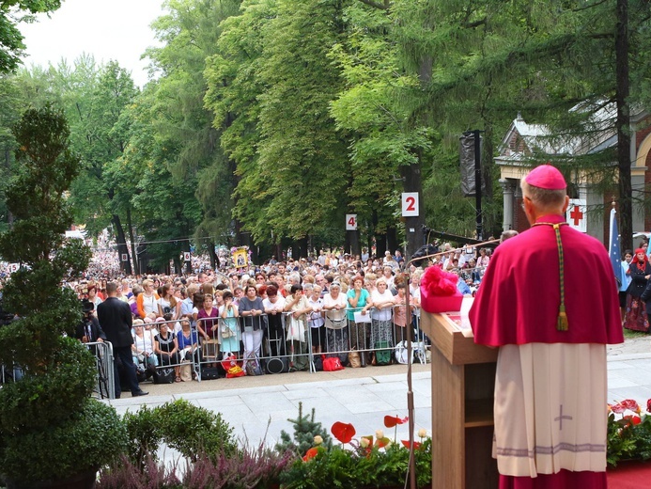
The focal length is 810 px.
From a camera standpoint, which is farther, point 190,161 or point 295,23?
point 190,161

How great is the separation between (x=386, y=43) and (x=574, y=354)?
27.2 metres

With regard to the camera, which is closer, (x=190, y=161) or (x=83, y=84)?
(x=190, y=161)

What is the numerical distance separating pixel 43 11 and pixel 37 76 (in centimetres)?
5159

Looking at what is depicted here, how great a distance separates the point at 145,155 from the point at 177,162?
7112 mm

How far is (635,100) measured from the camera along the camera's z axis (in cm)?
1909

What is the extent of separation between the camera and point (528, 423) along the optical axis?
14.7ft

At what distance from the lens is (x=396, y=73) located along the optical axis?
3013 cm

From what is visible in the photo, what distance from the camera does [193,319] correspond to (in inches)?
581

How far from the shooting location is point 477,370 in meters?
5.16

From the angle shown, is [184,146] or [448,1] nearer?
[448,1]

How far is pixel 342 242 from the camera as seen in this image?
49.0 meters

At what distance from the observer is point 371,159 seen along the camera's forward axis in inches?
1405

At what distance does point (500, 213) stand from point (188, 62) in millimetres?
22176

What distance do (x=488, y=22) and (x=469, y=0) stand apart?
268cm

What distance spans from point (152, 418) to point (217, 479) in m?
1.06

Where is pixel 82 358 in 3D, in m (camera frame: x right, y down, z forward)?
(-1.74, 0.82, 5.79)

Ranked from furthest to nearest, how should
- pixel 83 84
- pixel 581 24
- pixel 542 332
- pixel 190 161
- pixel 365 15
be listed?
pixel 83 84 > pixel 190 161 > pixel 365 15 > pixel 581 24 > pixel 542 332

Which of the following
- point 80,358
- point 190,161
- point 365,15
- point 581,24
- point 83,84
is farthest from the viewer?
point 83,84

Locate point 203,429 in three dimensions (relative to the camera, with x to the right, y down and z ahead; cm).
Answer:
(-101, 152, 666)

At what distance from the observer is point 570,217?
23.0m

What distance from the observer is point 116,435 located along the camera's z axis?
586 cm

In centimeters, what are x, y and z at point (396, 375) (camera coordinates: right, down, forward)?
(108, 198, 1220)
